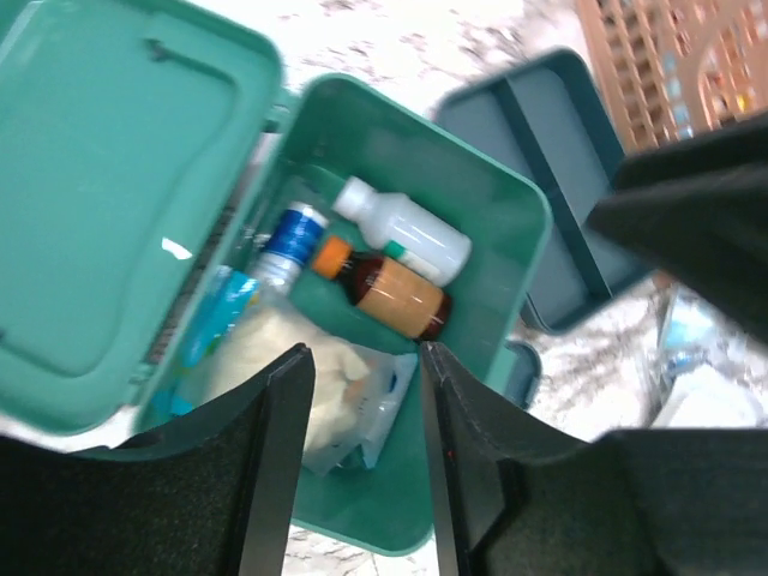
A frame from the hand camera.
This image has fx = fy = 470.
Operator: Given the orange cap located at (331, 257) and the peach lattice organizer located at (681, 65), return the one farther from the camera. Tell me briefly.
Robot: Farther: the peach lattice organizer
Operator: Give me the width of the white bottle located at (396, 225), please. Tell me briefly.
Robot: It's about 4.2 cm across.
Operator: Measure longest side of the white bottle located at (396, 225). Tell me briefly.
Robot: close to 10.0 cm
